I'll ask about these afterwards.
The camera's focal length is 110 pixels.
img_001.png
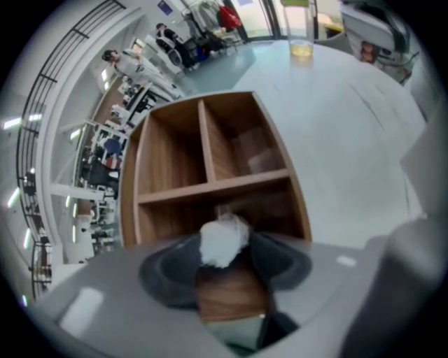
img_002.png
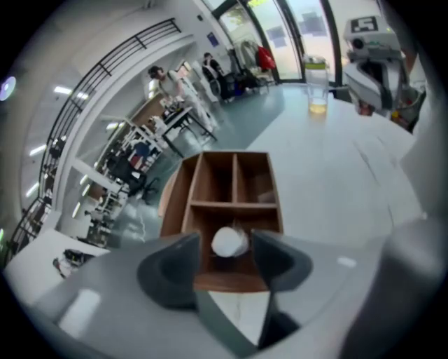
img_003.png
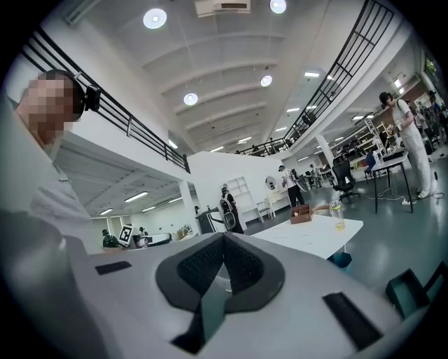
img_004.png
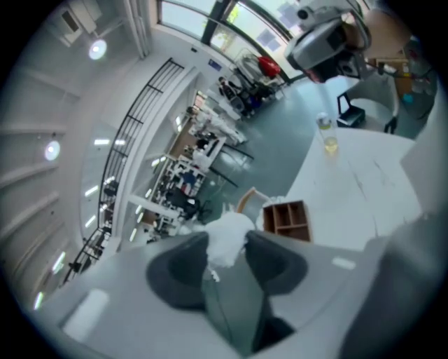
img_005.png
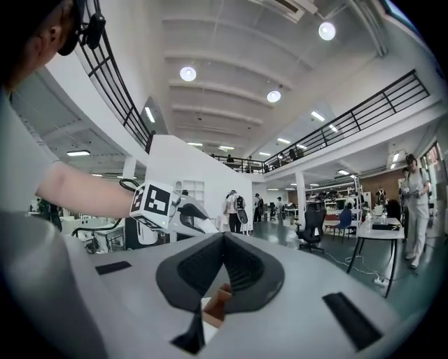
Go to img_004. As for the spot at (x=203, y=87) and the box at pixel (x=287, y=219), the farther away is the spot at (x=203, y=87).
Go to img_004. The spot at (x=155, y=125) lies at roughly 2698 mm from the camera.
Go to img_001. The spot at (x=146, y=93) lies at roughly 927 mm from the camera.
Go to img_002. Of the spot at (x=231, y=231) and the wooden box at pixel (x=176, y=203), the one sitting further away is the wooden box at pixel (x=176, y=203).
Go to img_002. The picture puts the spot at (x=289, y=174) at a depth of 202 mm.
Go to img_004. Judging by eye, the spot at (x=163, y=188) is 3568 mm from the camera.
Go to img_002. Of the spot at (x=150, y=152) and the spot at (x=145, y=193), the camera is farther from the spot at (x=150, y=152).
